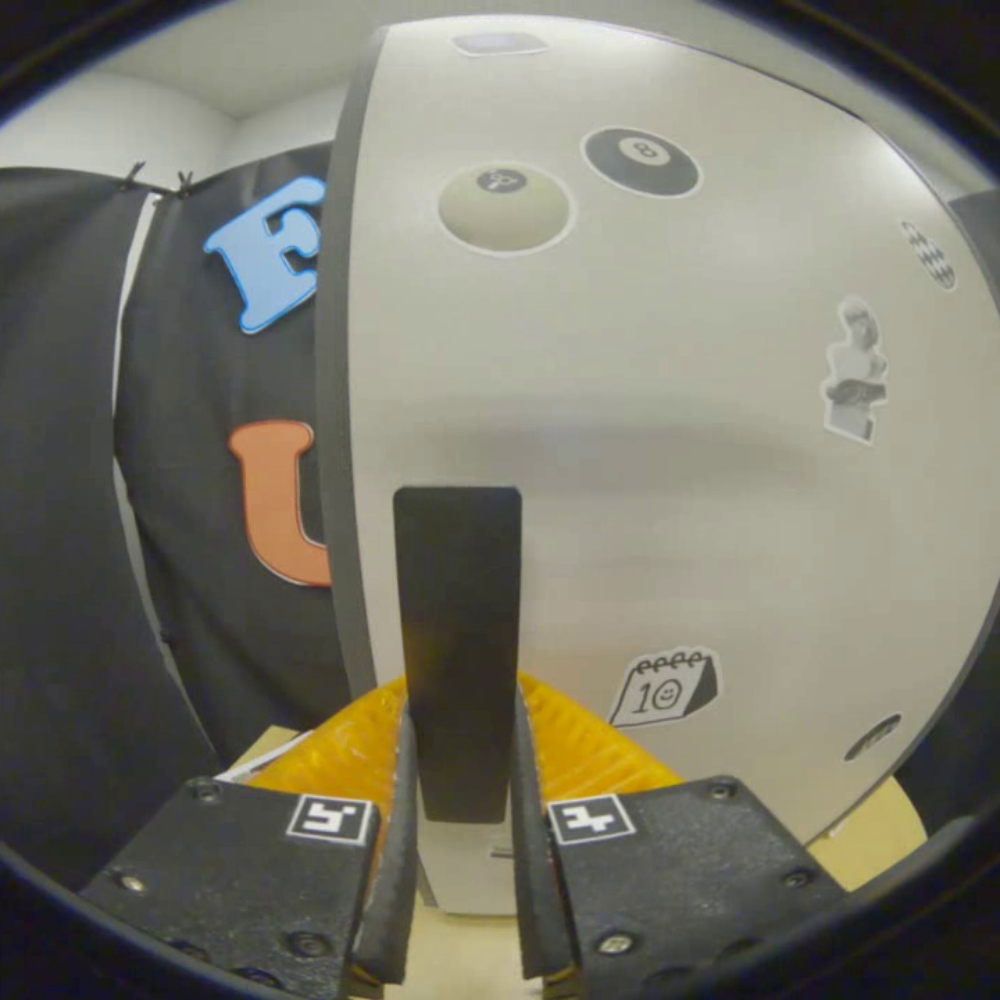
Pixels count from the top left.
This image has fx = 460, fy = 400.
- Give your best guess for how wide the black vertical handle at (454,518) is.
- Somewhere near 2.8 centimeters.
